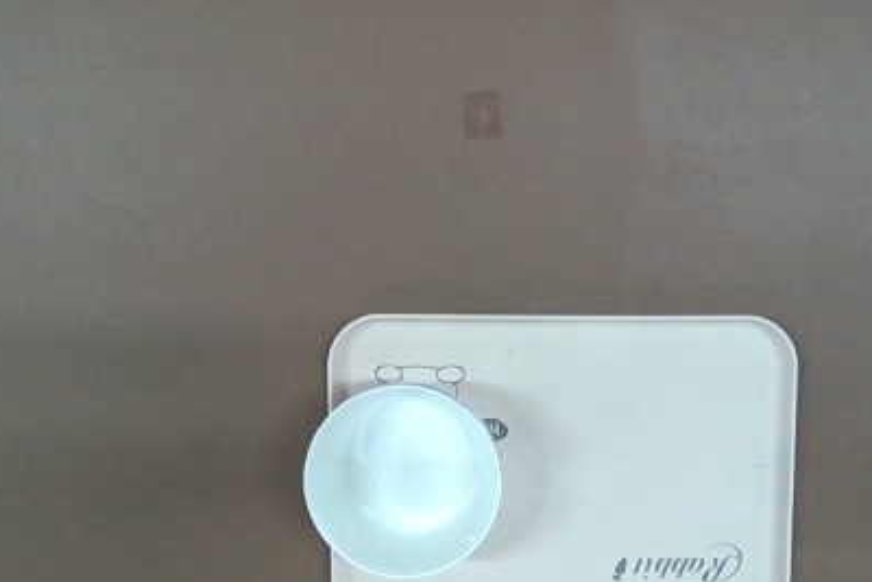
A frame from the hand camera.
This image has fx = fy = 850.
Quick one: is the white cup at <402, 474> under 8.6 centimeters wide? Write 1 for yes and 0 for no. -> 0
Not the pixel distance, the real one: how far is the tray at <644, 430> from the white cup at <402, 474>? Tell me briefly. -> approx 16.2 centimeters
